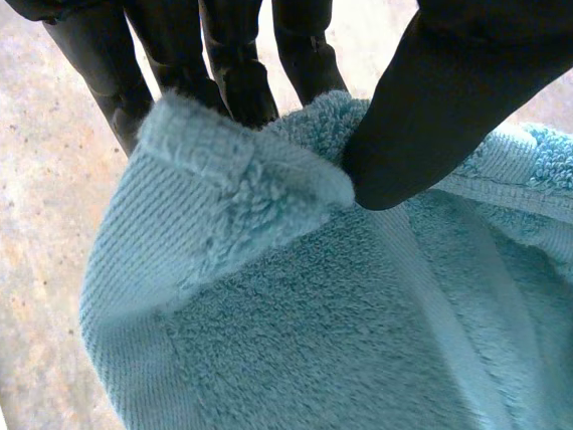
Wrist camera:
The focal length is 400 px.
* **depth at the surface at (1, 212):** 67 cm
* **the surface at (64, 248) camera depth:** 67 cm
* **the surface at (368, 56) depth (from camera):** 87 cm
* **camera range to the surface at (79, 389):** 62 cm
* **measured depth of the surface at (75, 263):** 67 cm
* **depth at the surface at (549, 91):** 91 cm
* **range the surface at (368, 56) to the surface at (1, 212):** 78 cm
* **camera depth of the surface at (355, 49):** 87 cm
